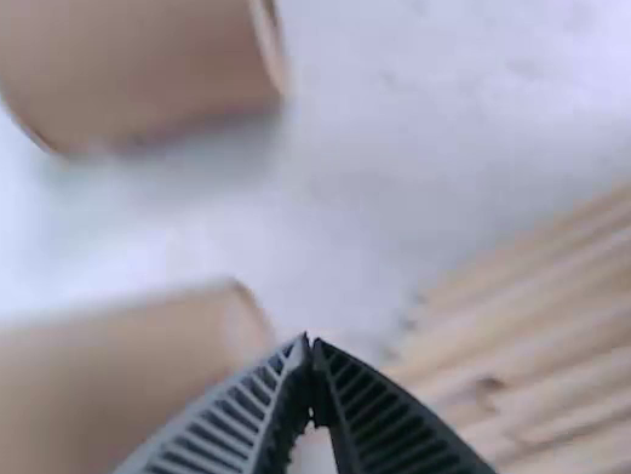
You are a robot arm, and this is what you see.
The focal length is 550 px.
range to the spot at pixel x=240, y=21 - 17 cm.
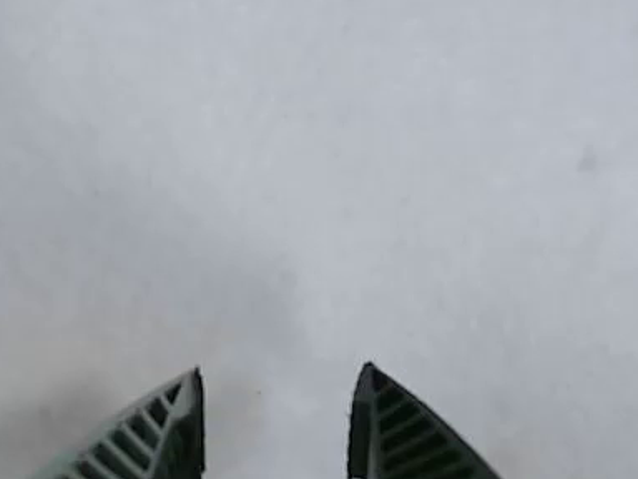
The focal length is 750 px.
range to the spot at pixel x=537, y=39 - 16 cm.
